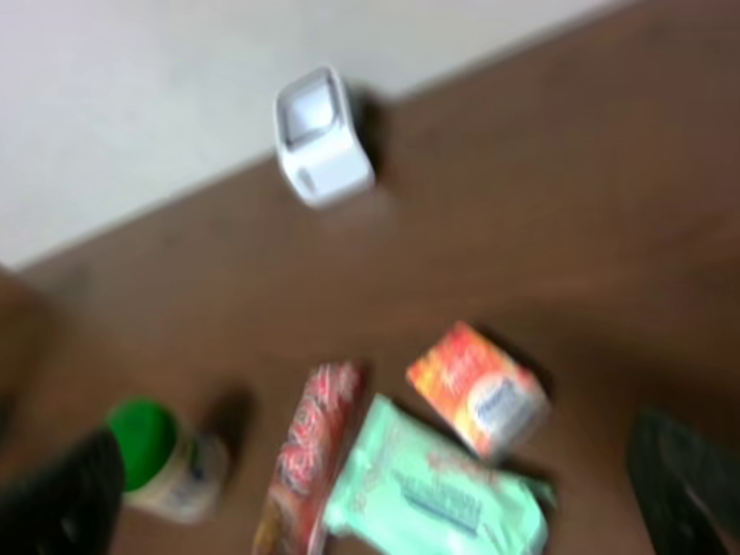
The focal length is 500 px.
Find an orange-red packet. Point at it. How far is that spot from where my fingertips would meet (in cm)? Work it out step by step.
Where the fingertips would meet: at (361, 459), depth ≈ 9.5 cm
Orange-red packet: at (484, 393), depth ≈ 30.1 cm
Ahead = object depth - fingertip depth = 30.1 - 9.5 = 20.6 cm
Right of the fingertips ≈ 7.4 cm
Down from the fingertips ≈ 3.7 cm
Straight-line distance = √(ahead² + right² + down²) = √(20.6² + 7.4² + 3.7²) = 22.2 cm
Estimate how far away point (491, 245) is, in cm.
38.8
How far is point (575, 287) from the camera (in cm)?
33.0
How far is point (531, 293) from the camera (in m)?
0.344
